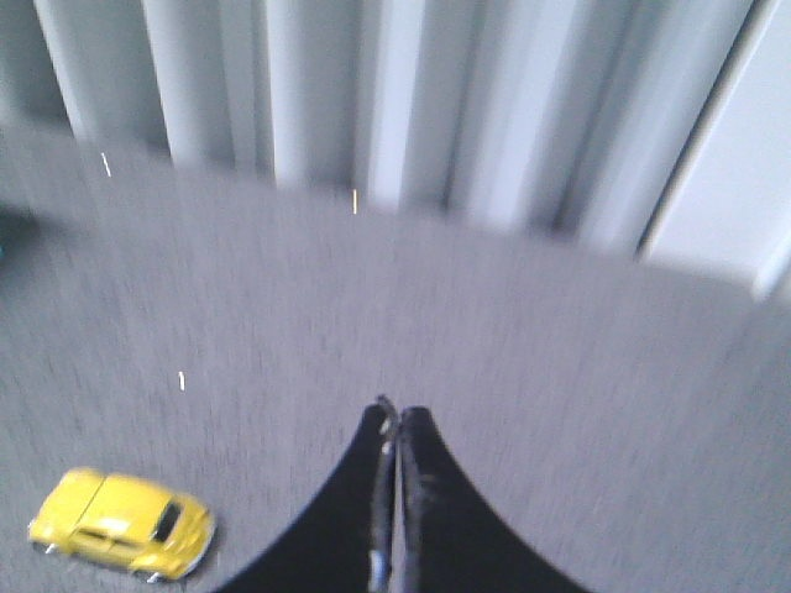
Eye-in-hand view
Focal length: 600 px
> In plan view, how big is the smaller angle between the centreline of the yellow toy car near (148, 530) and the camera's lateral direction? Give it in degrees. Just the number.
12
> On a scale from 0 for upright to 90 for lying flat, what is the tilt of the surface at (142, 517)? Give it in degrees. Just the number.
87
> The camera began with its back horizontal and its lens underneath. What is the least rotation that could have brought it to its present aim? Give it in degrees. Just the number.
46
